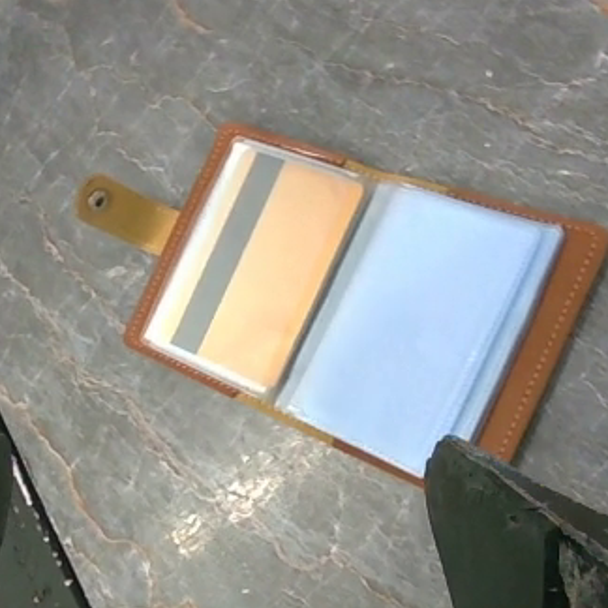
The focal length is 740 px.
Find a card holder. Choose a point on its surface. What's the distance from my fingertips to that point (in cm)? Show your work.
Where the fingertips would meet: pixel (215, 453), depth ≈ 14.9 cm
Card holder: pixel (389, 312), depth ≈ 26.3 cm
Forward = object depth − fingertip depth = 26.3 − 14.9 = 11.4 cm
Right of the fingertips ≈ 6.1 cm
Down from the fingertips ≈ -3.7 cm
Total distance = √(forward² + right² + down²) = √(11.4² + 6.1² + (-3.7)²) = 13.4 cm
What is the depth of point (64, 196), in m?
0.354
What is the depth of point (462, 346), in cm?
25.0
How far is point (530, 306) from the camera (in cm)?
24.3
